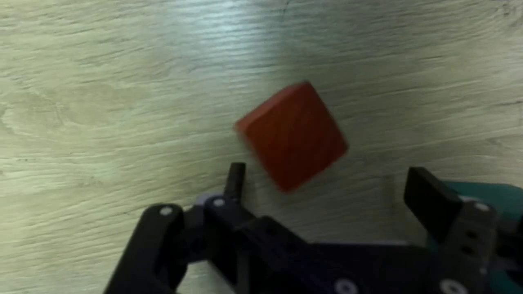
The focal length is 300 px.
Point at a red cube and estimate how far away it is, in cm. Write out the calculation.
Location: (296, 139)
Endpoints: (259, 160), (329, 111)
Size in the image = √((329 − 259)² + (160 − 111)²) = 85 px
True size ≈ 4.3 cm
Distance = focal length × true size ÷ size in the image = 300 × 4.3 ÷ 85 = 15.2 cm
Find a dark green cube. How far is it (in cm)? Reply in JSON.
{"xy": [504, 200], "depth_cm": 15.5}
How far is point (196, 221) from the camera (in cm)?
11.6
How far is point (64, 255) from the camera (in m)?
0.185
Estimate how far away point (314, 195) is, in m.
0.184
